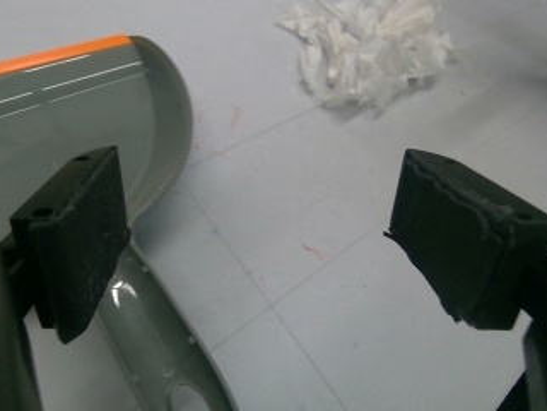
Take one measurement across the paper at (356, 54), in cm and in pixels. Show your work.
True size ≈ 12.2 cm
Opposite edges: (299, 54), (452, 54)
Size in the image = 452 − 299 = 153 px
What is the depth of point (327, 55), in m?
0.294
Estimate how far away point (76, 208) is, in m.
0.078
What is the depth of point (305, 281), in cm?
19.8
